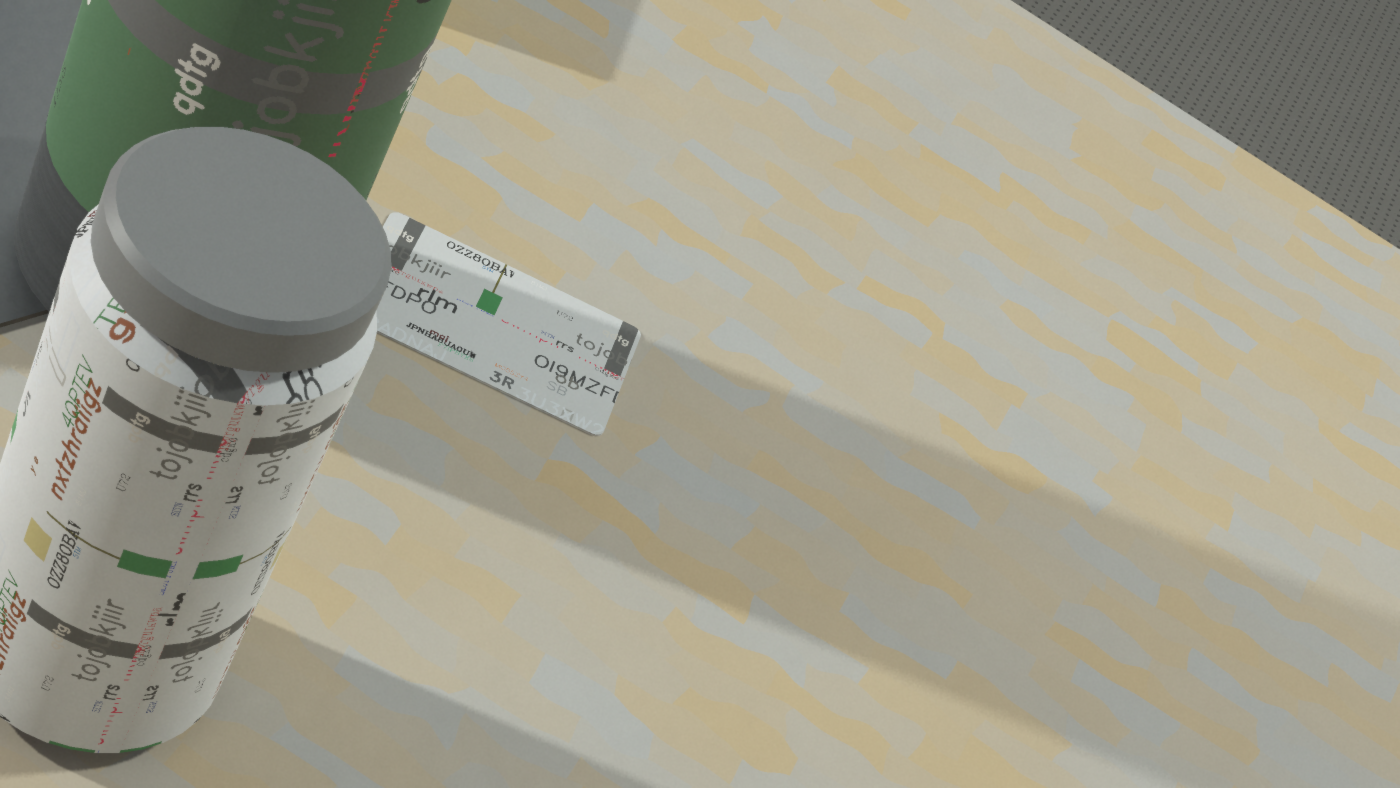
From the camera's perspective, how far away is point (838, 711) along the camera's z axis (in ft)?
2.282

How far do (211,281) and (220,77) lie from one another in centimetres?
13.0

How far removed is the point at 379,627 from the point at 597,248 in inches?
7.39

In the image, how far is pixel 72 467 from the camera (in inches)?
20.59

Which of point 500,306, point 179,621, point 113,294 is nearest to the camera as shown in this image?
point 113,294

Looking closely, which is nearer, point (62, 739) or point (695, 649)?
point (62, 739)

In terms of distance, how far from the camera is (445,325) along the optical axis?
2.424ft

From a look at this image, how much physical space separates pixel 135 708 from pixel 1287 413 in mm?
469

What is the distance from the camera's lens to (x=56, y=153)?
655mm

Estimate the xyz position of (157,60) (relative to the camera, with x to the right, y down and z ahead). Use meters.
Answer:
(-0.134, -0.082, 0.614)

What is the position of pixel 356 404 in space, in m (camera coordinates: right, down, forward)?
(-0.097, 0.003, 0.702)

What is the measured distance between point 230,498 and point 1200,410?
439mm

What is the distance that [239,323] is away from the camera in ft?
1.611

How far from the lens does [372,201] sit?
0.766 m

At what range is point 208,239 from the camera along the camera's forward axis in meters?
0.502

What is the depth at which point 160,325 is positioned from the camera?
494 millimetres

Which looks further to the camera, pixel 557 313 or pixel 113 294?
pixel 557 313
